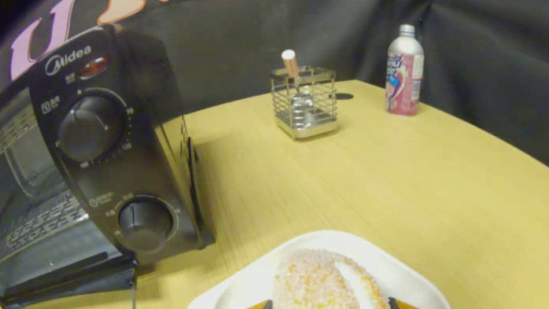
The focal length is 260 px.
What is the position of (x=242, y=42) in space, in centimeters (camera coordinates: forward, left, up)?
(57.3, 9.2, 31.7)

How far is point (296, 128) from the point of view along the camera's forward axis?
0.349 m

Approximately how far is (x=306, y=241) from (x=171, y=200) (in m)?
0.101

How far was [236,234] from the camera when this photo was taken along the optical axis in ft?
0.699

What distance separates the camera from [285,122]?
1.220 ft

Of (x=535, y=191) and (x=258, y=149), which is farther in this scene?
(x=258, y=149)

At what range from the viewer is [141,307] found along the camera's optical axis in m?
0.147

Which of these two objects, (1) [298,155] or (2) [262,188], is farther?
(1) [298,155]

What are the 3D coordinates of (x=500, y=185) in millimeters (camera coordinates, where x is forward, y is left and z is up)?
(201, -244, -25)

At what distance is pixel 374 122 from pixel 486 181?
0.206 meters

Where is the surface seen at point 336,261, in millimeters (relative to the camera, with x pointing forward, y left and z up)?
(122, -31, -64)

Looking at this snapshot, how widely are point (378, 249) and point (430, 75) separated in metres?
0.783

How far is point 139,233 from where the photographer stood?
138 mm

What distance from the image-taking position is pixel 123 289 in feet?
0.480

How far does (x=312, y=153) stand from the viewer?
0.317 metres

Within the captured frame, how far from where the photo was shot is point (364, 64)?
2.305 ft

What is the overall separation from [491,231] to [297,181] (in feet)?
0.658

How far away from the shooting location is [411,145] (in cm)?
30.4

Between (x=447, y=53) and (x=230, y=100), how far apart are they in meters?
0.651

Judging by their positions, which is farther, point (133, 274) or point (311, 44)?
point (311, 44)

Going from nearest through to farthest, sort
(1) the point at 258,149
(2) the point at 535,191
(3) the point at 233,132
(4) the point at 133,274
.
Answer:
(4) the point at 133,274
(2) the point at 535,191
(1) the point at 258,149
(3) the point at 233,132

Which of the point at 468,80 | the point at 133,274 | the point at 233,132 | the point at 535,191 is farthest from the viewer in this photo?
the point at 468,80

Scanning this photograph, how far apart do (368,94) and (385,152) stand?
0.968ft
